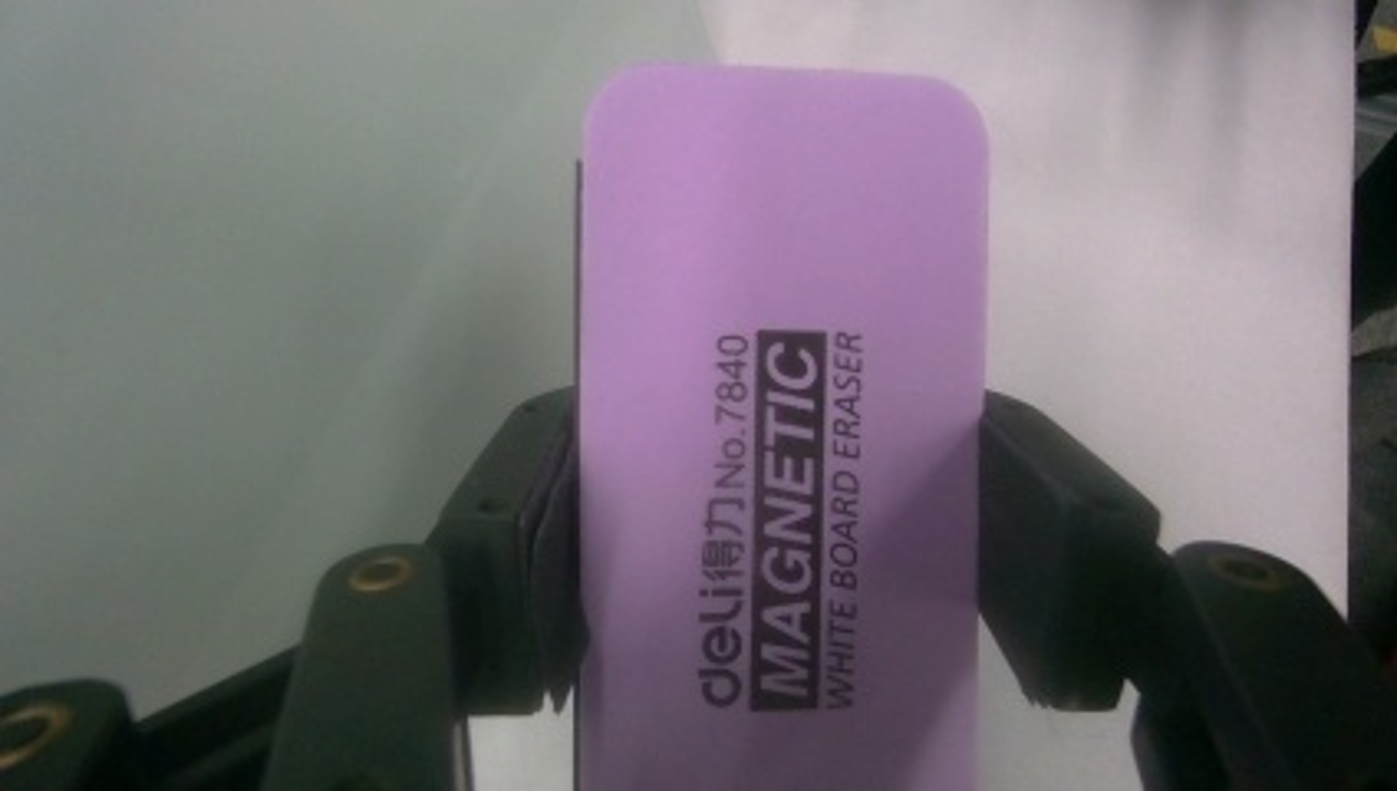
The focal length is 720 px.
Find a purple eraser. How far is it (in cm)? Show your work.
Pixel: (782, 341)
Edge pixels: (581, 427), (973, 434)
Apparent size = √((973 - 581)² + (434 - 427)²) = 392 px
Real size ≈ 4.4 cm
Depth = focal length × real size / apparent size = 720 × 4.4 / 392 = 8.1 cm
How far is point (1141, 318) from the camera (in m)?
0.19
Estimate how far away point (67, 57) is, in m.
0.21
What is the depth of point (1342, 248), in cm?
20.2
